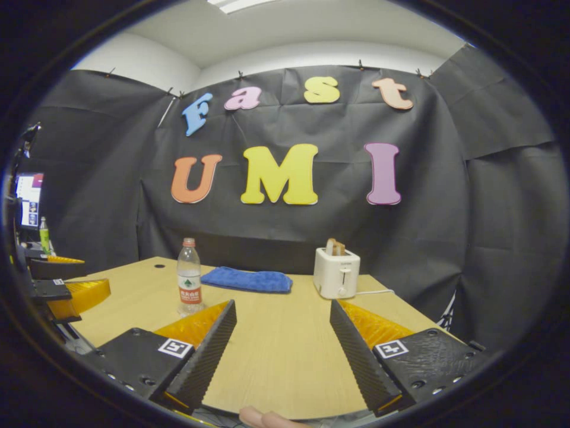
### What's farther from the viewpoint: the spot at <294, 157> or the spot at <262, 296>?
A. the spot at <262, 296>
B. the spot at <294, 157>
B

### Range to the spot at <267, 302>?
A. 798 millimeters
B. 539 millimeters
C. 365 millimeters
B

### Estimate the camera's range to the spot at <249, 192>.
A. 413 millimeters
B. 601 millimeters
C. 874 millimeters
C

